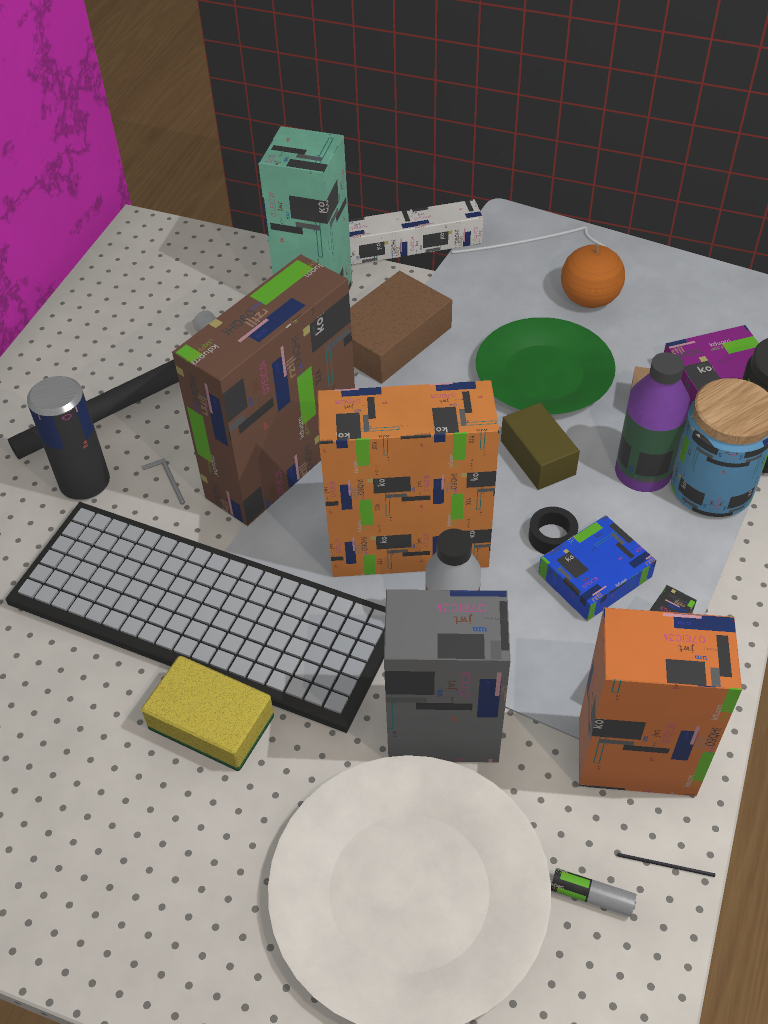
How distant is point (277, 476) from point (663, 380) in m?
0.39

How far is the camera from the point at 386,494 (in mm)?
1025

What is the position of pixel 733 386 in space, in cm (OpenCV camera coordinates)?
(33.3, -12.0, 109.6)

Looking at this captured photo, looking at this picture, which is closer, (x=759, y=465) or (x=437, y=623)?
(x=437, y=623)

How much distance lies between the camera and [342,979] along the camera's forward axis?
0.87 meters

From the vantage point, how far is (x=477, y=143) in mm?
1601

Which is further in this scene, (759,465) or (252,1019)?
(759,465)

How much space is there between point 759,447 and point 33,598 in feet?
2.29

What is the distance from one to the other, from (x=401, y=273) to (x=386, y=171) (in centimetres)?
42.1

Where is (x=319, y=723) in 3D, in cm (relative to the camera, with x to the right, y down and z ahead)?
(-5.7, 18.8, 102.1)

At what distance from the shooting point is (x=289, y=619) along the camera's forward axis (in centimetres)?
106.8

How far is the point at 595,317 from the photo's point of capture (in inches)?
52.89

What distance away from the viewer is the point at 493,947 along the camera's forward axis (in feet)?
2.90

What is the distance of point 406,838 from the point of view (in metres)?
0.95

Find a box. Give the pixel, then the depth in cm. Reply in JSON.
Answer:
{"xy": [446, 673], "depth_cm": 87.7}

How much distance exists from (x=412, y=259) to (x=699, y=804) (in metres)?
1.08

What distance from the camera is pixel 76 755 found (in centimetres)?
100.7

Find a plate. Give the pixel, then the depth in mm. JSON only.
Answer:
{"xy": [546, 364], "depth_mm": 1290}

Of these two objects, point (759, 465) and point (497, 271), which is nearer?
point (759, 465)
